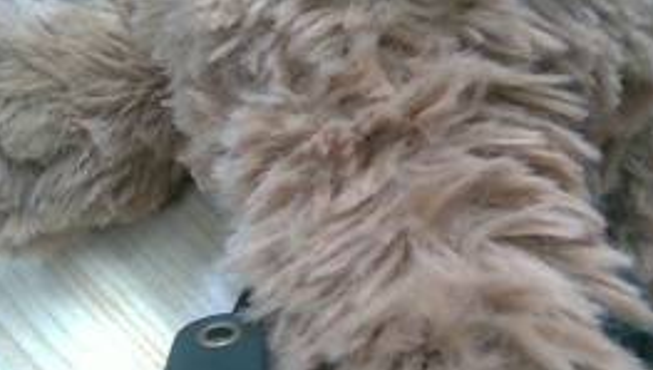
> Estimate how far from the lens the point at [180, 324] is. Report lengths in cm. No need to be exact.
12 centimetres
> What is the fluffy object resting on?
A light, wood-grain surface.
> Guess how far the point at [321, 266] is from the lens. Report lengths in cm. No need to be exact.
7 centimetres
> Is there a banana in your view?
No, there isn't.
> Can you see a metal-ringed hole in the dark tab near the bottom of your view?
Yes, you can.
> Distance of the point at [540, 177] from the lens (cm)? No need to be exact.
7 centimetres
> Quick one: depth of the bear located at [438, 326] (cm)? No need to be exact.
6 centimetres
